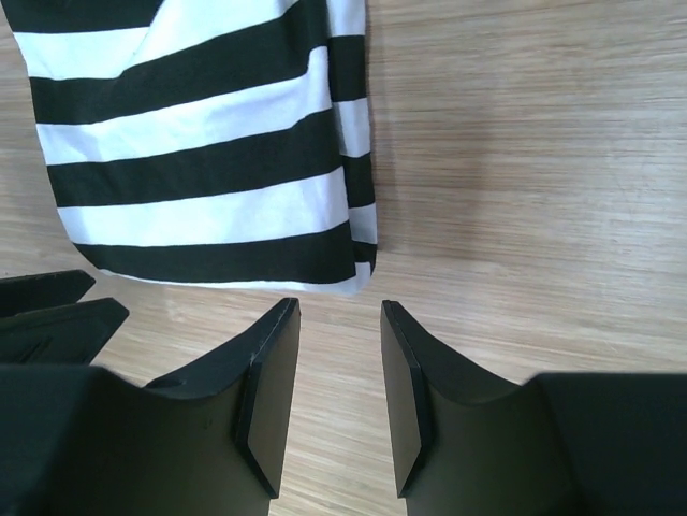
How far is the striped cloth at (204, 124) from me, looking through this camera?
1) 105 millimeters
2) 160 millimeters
2
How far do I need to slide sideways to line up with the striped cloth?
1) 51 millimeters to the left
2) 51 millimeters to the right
1
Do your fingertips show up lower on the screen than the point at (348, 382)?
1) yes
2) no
2
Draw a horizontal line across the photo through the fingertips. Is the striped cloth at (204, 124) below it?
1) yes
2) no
2
